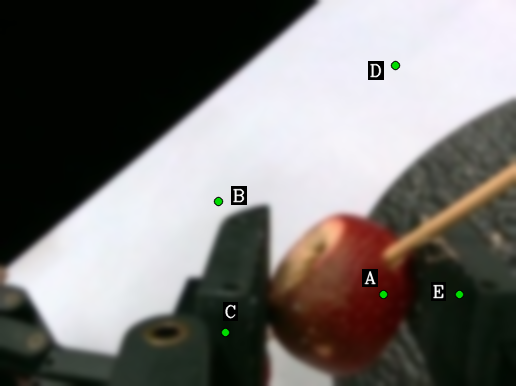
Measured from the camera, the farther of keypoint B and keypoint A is keypoint B.
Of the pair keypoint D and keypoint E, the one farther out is keypoint D.
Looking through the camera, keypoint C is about 0.072 m away.
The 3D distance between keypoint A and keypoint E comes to 0.016 m.
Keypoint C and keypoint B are 0.299 m apart.
